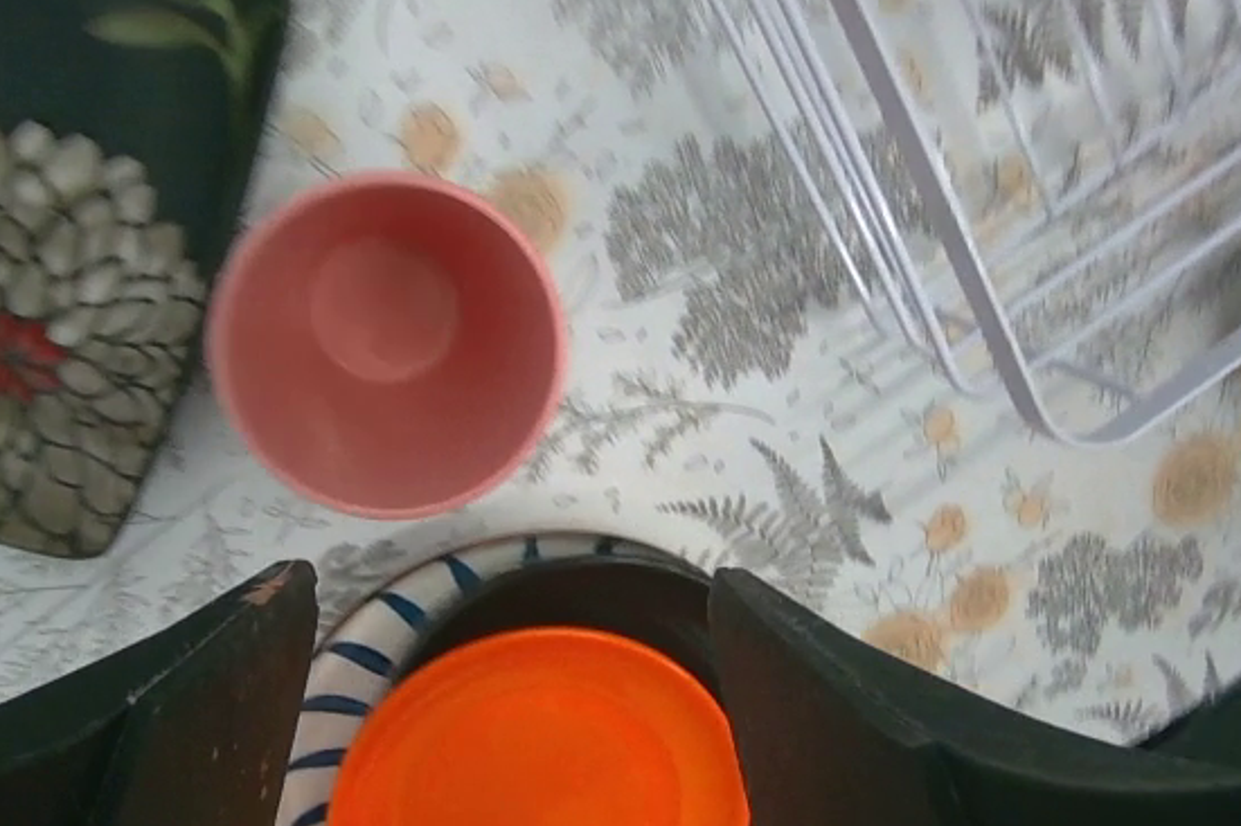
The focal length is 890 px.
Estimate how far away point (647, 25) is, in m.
0.28
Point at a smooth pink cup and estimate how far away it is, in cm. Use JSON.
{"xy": [388, 327], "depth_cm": 29.7}
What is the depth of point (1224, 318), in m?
0.35
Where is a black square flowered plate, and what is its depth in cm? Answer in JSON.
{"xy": [43, 97], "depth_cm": 25.5}
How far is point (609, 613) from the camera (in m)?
0.30
